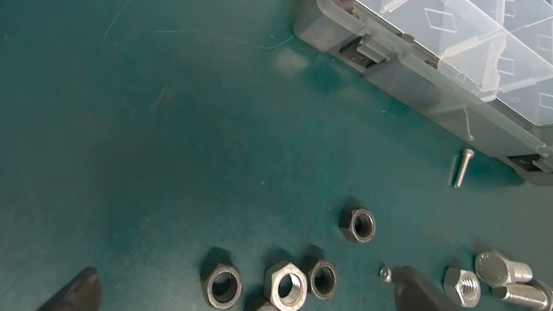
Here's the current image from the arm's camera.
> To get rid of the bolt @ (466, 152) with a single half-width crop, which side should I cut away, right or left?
Right.
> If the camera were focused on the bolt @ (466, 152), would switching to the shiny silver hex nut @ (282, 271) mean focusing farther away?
No.
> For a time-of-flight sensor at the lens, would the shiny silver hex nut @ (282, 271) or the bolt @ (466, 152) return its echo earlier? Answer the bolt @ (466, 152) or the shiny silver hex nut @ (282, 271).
The shiny silver hex nut.
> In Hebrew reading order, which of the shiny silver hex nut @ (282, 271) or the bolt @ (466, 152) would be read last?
The shiny silver hex nut.
